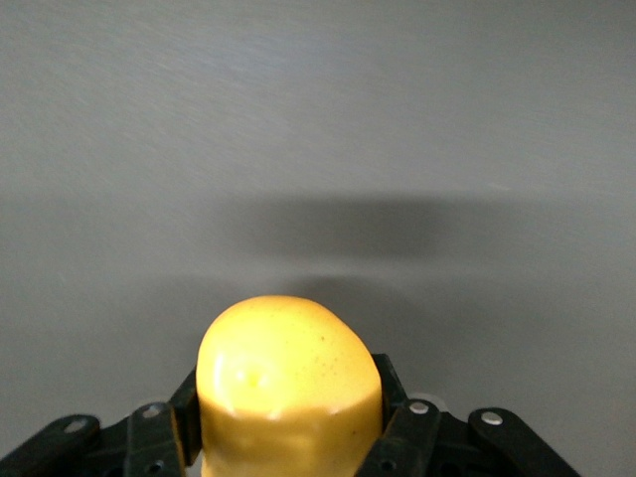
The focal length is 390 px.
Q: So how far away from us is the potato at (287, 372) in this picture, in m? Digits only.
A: 0.119
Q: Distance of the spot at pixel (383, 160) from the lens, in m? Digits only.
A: 0.182
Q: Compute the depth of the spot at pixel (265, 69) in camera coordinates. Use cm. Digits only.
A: 17.2
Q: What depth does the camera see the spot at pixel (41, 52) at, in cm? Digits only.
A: 16.8
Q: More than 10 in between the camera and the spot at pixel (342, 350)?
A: No
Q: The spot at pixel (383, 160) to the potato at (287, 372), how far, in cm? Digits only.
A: 10.8
